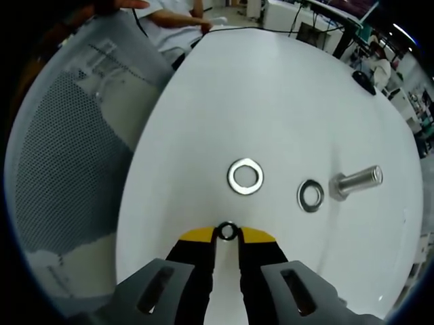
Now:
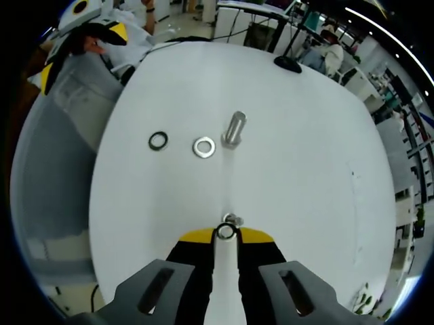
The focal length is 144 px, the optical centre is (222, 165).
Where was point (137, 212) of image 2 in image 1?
hidden
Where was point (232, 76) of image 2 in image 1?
[325, 87]
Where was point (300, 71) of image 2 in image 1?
[374, 93]
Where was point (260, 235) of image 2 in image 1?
on the gripper
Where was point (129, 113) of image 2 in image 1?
[189, 112]
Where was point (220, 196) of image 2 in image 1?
[316, 261]
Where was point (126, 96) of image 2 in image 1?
[181, 83]
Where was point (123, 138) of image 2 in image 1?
[178, 155]
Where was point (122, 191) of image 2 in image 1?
hidden
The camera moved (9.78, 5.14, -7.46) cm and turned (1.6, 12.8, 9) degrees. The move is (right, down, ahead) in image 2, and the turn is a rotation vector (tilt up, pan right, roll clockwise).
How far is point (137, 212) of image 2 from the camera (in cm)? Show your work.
Same point in image 1: hidden, so can't triangulate
Depth by eye ~ 17.3 cm
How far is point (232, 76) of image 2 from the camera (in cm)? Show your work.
Same point in image 1: (325, 87)
Lens distortion: too large to triangulate
Depth by eye ~ 30.1 cm
